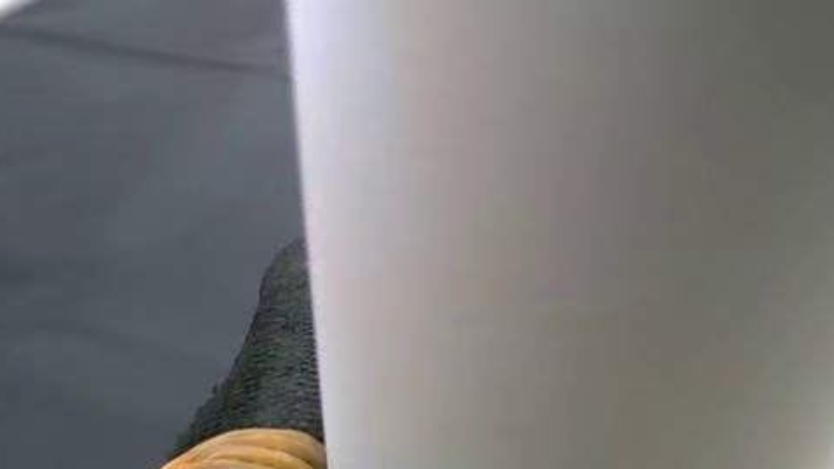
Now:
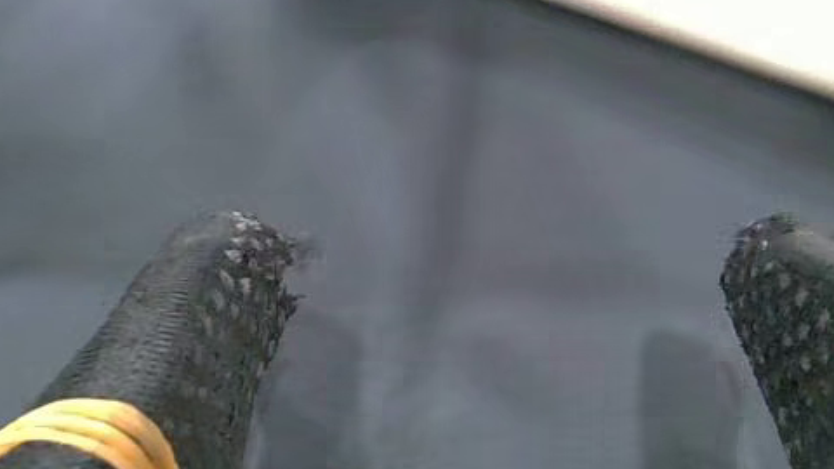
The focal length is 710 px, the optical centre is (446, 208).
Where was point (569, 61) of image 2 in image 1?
out of view
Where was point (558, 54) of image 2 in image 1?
out of view
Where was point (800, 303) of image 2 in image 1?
on the gripper
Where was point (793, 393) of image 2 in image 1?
on the gripper
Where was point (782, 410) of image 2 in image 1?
on the gripper
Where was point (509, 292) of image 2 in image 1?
out of view
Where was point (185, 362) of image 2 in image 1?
on the gripper
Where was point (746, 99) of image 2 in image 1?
out of view
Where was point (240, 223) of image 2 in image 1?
moved
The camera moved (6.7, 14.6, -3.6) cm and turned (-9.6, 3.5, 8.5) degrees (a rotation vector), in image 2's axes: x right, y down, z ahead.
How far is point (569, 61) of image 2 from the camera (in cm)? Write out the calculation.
Match in image 1: out of view, so can't triangulate
Depth ≈ 17.6 cm
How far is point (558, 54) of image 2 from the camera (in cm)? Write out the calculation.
Match in image 1: out of view, so can't triangulate
Depth ≈ 17.7 cm
